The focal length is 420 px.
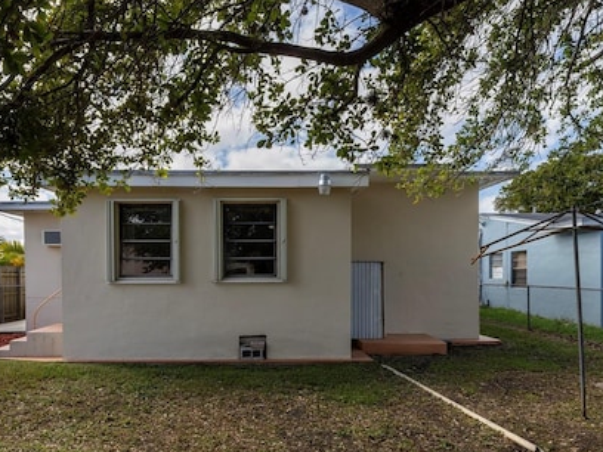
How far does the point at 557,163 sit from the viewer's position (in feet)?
23.5

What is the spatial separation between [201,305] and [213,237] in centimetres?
109

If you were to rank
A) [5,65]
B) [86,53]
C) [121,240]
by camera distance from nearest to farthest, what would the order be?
[5,65] → [86,53] → [121,240]

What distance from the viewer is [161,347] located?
6.39m

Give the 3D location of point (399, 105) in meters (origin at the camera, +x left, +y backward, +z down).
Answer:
(-1.17, -5.17, -1.42)

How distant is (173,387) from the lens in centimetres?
508

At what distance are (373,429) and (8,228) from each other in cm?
1277

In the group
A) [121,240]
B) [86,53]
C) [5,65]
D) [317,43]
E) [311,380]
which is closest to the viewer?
[5,65]

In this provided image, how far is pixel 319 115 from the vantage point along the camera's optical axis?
186 inches

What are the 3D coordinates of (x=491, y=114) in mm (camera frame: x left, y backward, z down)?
(-2395, -5507, -1390)

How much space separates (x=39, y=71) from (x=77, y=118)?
1.45 ft

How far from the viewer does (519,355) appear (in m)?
7.11

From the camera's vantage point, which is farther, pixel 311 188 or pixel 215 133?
pixel 311 188

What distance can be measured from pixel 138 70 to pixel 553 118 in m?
5.04

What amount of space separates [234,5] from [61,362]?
18.5 ft

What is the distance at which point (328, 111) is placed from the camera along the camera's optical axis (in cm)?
474

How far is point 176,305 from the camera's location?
644 cm

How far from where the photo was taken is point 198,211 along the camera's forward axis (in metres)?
6.55

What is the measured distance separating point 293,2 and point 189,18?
118cm

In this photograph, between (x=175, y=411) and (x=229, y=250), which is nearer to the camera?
(x=175, y=411)

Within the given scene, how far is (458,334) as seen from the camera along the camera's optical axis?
7.96 m

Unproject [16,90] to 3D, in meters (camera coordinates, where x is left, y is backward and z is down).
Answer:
(2.32, -3.43, -1.09)

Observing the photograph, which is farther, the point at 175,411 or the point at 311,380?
the point at 311,380
